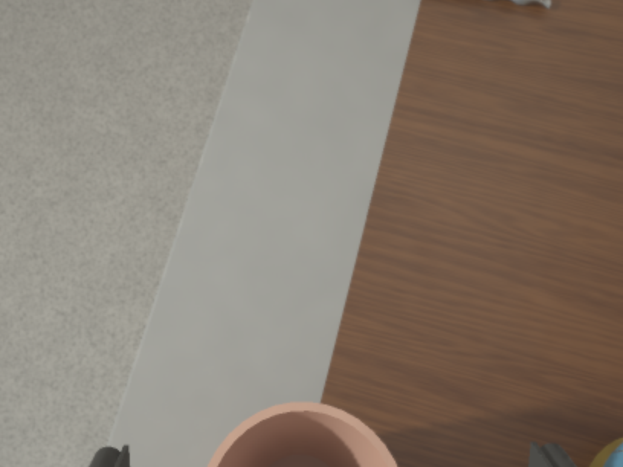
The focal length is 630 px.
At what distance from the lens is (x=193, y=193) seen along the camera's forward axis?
350 mm

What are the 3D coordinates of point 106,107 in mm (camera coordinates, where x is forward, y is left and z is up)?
(1184, 389, 239)

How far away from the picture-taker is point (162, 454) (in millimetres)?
300

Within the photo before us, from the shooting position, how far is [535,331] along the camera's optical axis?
12.88 inches

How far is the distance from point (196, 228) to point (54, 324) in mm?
791

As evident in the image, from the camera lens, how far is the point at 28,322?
1031 mm

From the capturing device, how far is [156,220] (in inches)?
43.44

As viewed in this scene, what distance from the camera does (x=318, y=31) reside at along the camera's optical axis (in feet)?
1.290

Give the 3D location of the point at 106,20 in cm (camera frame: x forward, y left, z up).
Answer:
(125.9, 41.5, 43.1)

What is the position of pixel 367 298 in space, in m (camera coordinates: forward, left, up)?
(0.331, -0.029, -0.034)

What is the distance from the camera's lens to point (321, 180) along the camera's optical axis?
35.5 centimetres

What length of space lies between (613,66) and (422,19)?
0.120 m

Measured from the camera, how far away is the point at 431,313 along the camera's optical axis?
0.329 m

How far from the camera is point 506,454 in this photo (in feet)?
1.001
